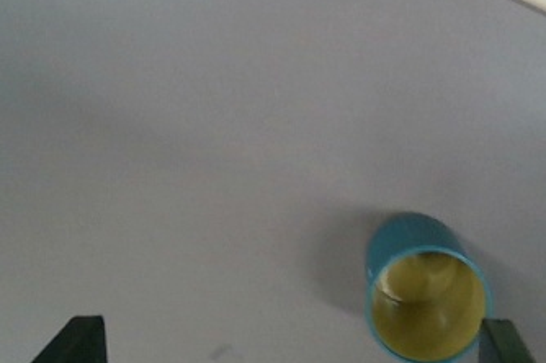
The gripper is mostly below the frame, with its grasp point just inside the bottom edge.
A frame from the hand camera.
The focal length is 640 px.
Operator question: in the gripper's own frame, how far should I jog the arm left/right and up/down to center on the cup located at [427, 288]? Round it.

The sideways and vertical offset from the gripper's axis to the cup located at [427, 288] is 8 centimetres to the right and 10 centimetres down.

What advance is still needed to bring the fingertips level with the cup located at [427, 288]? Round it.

Along the tool axis, the cup located at [427, 288] sits beyond the tool tip by 32 centimetres.

